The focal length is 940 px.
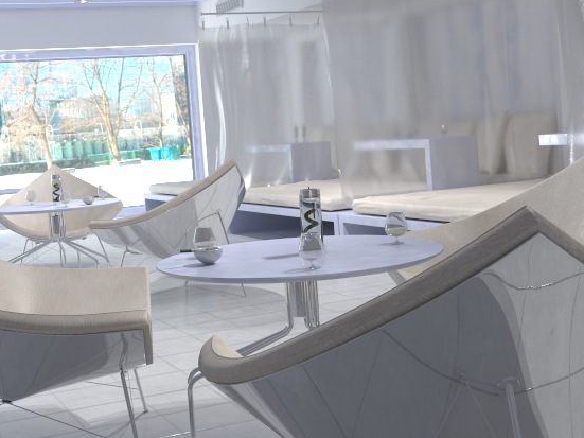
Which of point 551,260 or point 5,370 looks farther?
point 5,370

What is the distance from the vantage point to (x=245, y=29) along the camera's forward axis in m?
8.36

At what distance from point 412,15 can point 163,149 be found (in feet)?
22.5

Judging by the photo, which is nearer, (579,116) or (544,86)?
(579,116)

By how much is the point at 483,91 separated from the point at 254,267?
4.71 metres

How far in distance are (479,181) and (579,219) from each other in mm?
3572

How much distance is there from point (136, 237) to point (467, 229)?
207 centimetres

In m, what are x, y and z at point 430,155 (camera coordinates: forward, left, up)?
(6.69, -0.98, 0.45)

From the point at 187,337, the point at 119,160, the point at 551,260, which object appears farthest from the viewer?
the point at 119,160

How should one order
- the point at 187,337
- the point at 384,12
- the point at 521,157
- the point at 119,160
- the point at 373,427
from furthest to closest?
the point at 119,160 > the point at 521,157 > the point at 384,12 > the point at 187,337 > the point at 373,427

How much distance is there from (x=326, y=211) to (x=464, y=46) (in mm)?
1554

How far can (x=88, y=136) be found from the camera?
488 inches

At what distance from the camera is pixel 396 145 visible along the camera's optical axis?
6.54m

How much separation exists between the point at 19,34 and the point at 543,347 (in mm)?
9615

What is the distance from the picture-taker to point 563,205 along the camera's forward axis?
136 inches

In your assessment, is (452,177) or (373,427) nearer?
(373,427)

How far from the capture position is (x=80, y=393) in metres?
3.39

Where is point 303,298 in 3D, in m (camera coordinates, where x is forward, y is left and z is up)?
(2.72, -0.03, -0.23)

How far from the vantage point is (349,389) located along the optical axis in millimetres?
1536

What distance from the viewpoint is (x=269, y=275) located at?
2380 mm

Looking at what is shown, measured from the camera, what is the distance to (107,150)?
493 inches

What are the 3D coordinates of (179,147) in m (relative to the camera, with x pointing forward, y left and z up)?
(12.99, 1.56, 0.99)

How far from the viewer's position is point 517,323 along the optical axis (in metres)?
1.46
